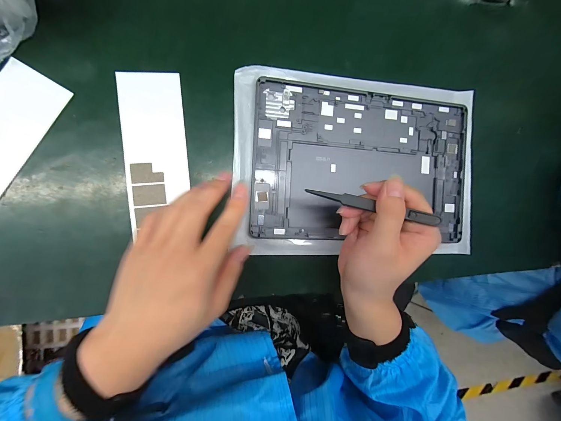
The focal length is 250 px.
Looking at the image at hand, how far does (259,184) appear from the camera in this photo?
26.6cm

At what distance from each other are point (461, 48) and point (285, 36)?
0.704 ft

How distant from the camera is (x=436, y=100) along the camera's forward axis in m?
0.303

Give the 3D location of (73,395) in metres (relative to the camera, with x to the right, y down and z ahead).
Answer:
(-0.147, 0.132, 0.178)

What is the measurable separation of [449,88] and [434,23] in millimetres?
80

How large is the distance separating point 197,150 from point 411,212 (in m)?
0.208

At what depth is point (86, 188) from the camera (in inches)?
9.57

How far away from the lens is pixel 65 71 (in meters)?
0.237

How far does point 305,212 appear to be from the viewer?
27.6 cm

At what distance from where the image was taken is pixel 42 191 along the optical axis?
0.769 ft

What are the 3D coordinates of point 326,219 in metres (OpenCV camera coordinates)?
(0.051, 0.010, 0.278)

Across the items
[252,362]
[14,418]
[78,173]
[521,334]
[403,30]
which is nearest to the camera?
[14,418]

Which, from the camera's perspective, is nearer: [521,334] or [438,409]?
[438,409]

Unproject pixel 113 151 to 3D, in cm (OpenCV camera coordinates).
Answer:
(-16.2, -5.7, 24.4)

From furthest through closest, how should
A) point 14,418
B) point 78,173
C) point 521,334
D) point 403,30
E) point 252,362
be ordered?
point 521,334 > point 403,30 > point 252,362 > point 78,173 > point 14,418

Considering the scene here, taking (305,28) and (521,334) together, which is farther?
(521,334)

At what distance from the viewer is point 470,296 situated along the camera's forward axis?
57.2cm

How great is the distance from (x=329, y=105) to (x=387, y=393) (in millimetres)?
311

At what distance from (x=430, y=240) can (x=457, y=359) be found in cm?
126.9

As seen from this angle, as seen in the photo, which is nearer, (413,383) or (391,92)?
(413,383)

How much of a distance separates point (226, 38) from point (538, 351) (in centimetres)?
79.5

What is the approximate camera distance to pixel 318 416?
0.200 meters

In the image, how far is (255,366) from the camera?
0.867 ft
